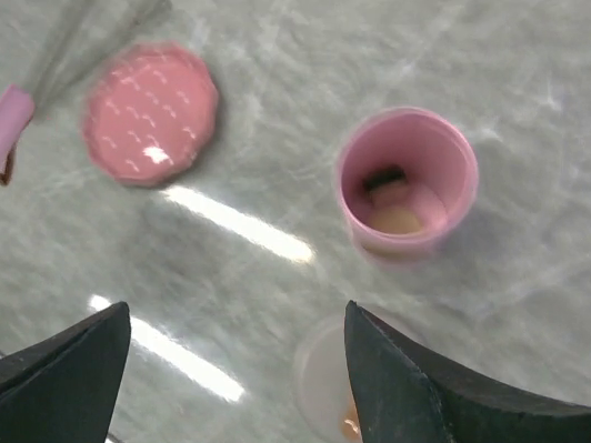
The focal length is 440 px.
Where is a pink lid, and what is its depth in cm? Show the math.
Pixel: (149, 122)
Endpoints: (109, 173), (193, 55)
Span in pixels = sqrt((193 - 109)**2 + (173 - 55)**2) = 145 px
Physical span ~ 19.1 cm
Distance = focal length * physical span / span in pixels = 440 * 19.1 / 145 = 58.0 cm
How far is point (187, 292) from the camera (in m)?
0.54
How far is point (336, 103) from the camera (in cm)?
52.5
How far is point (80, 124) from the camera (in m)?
0.62
